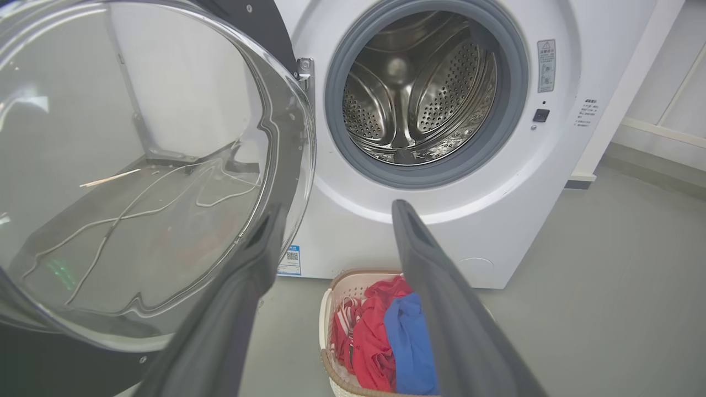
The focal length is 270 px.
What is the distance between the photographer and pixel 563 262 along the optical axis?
826 millimetres

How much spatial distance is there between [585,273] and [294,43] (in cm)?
100.6

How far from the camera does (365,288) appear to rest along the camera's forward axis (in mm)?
601

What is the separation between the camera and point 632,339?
2.019 feet

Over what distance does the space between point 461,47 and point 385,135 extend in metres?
0.330

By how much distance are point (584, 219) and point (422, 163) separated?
2.928 ft

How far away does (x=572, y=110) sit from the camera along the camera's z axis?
43.6 cm

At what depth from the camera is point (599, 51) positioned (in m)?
0.386

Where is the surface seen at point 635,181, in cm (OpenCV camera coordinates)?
(143.5, -4.8, 128.1)

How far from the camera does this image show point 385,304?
1.884ft

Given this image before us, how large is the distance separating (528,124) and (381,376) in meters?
0.506

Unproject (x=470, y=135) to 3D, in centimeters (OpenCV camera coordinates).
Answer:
(23.9, -10.9, 53.1)

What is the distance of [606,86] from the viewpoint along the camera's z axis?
1.350 ft

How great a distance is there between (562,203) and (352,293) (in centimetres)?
100.3

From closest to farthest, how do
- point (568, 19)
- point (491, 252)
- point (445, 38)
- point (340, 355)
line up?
point (568, 19), point (340, 355), point (491, 252), point (445, 38)

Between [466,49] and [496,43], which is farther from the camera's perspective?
[466,49]

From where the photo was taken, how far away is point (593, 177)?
1.164 m

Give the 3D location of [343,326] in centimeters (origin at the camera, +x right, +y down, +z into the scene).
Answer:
(-1.3, 27.8, 55.3)

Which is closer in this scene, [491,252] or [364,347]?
[364,347]

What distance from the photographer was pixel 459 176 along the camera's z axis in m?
0.537

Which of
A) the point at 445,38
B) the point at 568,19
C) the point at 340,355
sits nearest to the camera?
the point at 568,19

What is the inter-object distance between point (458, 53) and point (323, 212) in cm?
60.4
